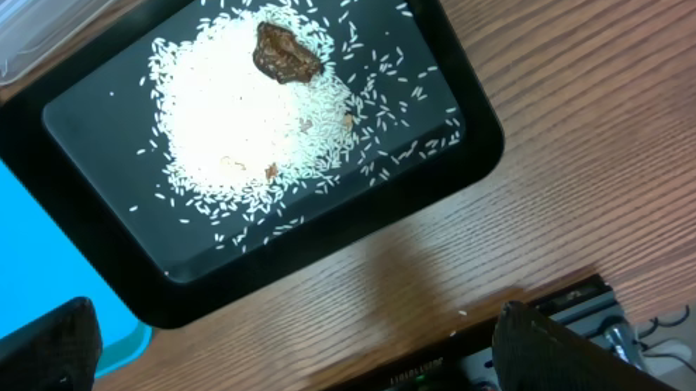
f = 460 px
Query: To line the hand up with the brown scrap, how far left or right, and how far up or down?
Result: left: 0.2 in, then up: 0.5 in
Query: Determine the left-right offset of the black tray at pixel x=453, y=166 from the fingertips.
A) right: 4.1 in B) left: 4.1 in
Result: A
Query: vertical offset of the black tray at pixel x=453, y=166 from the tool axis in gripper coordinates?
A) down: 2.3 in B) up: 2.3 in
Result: A
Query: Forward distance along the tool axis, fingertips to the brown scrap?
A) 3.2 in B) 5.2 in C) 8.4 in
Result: C
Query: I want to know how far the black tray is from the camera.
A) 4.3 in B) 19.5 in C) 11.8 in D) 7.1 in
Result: C
